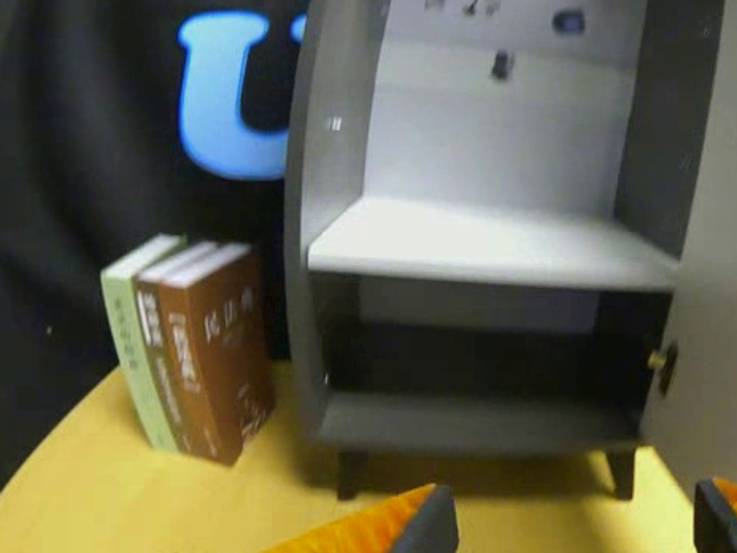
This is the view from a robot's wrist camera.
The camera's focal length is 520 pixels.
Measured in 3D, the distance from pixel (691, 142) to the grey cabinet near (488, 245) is 23.9 cm.
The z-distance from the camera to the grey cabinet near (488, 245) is 47.1 cm.
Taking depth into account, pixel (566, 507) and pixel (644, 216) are 40.0 cm apart.
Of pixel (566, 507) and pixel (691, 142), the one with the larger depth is pixel (566, 507).
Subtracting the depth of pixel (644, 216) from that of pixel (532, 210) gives 14.1 cm.
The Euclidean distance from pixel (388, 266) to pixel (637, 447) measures 31.2 cm.
